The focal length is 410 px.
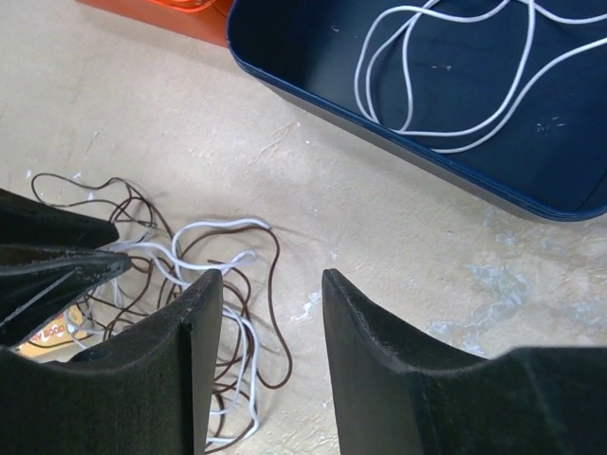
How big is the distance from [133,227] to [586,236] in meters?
0.27

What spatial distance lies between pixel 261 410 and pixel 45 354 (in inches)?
7.18

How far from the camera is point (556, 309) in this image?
0.21 meters

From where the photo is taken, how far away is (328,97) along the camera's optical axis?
0.786 ft

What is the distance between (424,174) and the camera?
0.23m

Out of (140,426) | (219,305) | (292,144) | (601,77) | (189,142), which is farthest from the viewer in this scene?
(189,142)

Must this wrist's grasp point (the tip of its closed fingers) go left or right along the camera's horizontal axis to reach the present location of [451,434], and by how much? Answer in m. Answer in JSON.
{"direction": "right", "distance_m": 0.029}

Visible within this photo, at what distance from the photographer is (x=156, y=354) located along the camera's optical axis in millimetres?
71

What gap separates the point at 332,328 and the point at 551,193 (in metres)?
0.15

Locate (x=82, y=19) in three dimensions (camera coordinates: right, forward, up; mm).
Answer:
(-168, 302, 158)

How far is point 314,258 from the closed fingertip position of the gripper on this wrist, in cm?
9.9

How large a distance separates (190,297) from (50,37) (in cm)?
31.4

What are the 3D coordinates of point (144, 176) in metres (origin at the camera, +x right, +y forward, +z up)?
(-0.113, 0.285, 0.036)

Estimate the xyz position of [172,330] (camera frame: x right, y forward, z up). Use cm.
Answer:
(-2.8, 8.6, -2.2)

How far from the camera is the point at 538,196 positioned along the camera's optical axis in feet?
0.68

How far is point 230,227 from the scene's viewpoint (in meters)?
0.26

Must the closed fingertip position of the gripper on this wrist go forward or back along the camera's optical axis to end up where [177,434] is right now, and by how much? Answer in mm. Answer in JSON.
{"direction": "back", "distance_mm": 72}

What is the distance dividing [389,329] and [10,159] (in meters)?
0.37

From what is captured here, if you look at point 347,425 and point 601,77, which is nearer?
point 347,425

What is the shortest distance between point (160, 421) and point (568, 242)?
0.21 m

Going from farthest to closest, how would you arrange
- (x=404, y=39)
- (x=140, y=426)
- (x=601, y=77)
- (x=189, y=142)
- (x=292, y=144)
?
1. (x=189, y=142)
2. (x=292, y=144)
3. (x=404, y=39)
4. (x=601, y=77)
5. (x=140, y=426)

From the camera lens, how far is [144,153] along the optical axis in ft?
0.93

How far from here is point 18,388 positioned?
1.36 inches

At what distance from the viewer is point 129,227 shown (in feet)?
0.95

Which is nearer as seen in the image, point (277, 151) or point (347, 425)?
point (347, 425)

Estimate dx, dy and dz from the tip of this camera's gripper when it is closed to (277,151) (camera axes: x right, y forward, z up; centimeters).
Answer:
(-0.5, 10.4, 6.4)

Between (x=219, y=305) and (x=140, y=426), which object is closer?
(x=140, y=426)
